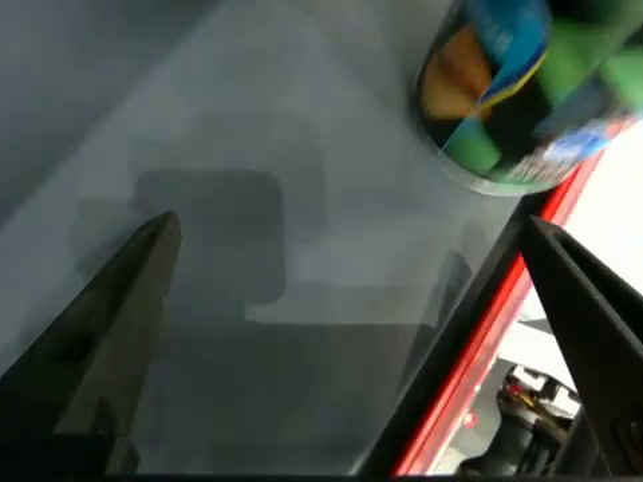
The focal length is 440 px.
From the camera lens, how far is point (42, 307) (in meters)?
0.14

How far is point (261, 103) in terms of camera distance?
0.529 ft

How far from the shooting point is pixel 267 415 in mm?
130

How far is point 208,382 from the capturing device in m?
0.13

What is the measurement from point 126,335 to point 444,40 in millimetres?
119

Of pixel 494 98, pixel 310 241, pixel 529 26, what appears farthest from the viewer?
pixel 310 241

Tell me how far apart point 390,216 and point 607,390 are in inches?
3.15

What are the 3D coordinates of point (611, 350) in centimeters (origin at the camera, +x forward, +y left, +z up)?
(8.8, -5.9, -2.2)

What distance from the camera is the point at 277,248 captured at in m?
0.14

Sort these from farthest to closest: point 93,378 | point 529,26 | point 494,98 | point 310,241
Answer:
point 310,241 > point 494,98 > point 529,26 > point 93,378

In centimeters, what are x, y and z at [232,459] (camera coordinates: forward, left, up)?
(12.6, 2.6, -6.4)

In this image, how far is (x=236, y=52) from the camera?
168 mm

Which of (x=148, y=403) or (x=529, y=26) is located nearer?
(x=529, y=26)

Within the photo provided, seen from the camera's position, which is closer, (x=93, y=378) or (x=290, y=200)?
(x=93, y=378)

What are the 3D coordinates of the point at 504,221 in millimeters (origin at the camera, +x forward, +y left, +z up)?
(150, -63, 7)

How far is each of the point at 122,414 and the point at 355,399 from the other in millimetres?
68

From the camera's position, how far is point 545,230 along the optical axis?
0.384 feet

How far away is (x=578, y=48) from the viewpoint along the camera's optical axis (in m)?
0.10

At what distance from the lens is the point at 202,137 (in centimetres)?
15.6

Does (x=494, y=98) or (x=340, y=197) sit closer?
(x=494, y=98)

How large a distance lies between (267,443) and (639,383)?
0.09 m

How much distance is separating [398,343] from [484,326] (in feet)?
0.10

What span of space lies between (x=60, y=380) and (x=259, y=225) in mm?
83
